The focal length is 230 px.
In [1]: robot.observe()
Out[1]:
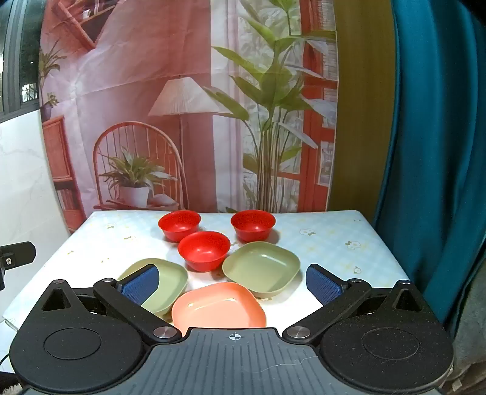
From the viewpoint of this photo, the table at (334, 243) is 57.0 cm away.
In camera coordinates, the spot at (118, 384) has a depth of 3.5 cm.
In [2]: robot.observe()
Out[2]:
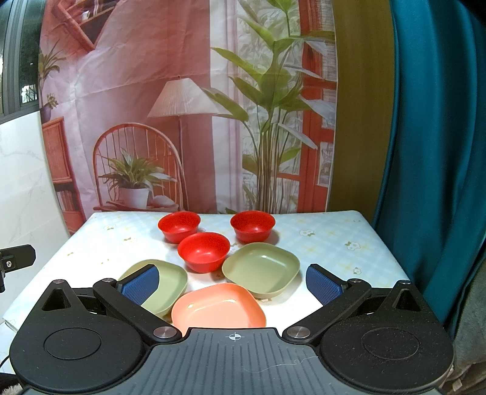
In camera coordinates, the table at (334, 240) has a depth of 59.2 cm.
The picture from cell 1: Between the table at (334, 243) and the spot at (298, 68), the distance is 52.6 cm.
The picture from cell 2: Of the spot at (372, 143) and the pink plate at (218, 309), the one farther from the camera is the spot at (372, 143).
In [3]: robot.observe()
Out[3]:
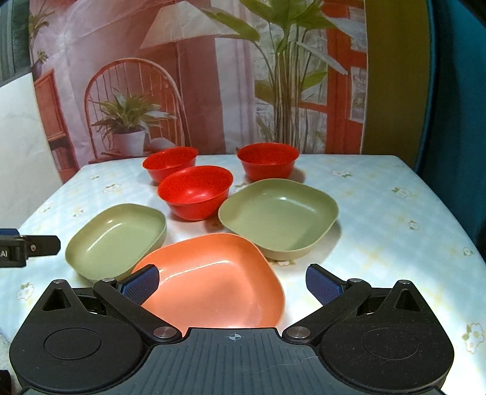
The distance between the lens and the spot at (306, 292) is 23.1 cm.
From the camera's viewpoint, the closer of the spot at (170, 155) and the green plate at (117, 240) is the green plate at (117, 240).
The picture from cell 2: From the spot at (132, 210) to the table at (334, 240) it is 76.9 cm.
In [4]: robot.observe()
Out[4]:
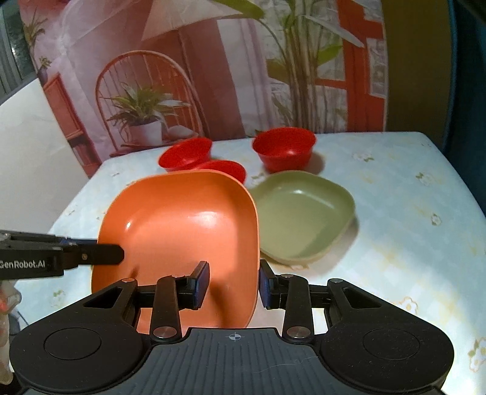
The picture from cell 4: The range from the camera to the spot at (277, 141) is 44.0 cm.
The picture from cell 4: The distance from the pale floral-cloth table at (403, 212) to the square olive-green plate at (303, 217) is 16.1 cm.
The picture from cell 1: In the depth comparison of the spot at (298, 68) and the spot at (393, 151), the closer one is the spot at (298, 68).
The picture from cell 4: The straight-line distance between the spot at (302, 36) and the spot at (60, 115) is 99.7 cm.
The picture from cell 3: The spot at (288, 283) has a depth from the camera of 24.3 cm.
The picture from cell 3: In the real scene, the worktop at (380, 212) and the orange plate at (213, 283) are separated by 28.7 cm, point to point.
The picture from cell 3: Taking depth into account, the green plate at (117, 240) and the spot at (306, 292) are 28.1 cm apart.
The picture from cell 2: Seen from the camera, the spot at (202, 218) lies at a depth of 73.4 cm.
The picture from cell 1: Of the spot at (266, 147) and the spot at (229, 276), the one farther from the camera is the spot at (266, 147).
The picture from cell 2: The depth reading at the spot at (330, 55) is 53.2 cm.
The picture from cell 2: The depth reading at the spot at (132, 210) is 88.7 cm.
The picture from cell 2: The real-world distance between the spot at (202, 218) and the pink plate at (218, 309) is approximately 38.0 cm.
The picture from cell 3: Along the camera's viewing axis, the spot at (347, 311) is 6.5 cm out.
